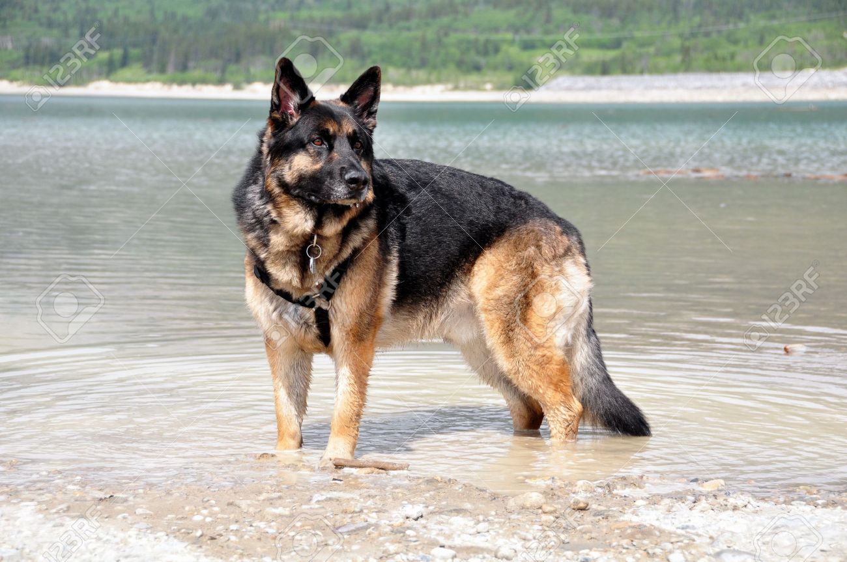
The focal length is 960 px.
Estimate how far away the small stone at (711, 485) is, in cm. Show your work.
Endpoints: (701, 487), (725, 482)
Physical size ≈ 14.5 cm
Size in pixels = √((725 − 701)² + (487 − 482)²) = 25 px
Distance = focal length × physical size ÷ size in pixels = 960 × 14.5 ÷ 25 = 556.8 cm
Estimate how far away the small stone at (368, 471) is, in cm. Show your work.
Endpoints: (357, 472), (385, 470)
Physical size ≈ 17.2 cm
Size in pixels = √((385 − 357)² + (472 − 470)²) = 28 px
Distance = focal length × physical size ÷ size in pixels = 960 × 17.2 ÷ 28 = 589.7 cm
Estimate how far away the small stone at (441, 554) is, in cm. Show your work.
Endpoints: (430, 552), (456, 555)
Physical size ≈ 11.8 cm
Size in pixels = √((456 − 430)² + (555 − 552)²) = 26 px
Distance = focal length × physical size ÷ size in pixels = 960 × 11.8 ÷ 26 = 435.7 cm
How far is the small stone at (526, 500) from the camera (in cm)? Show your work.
Endpoints: (509, 500), (545, 502)
Physical size ≈ 19.7 cm
Size in pixels = √((545 − 509)² + (502 − 500)²) = 36 px
Distance = focal length × physical size ÷ size in pixels = 960 × 19.7 ÷ 36 = 525.3 cm
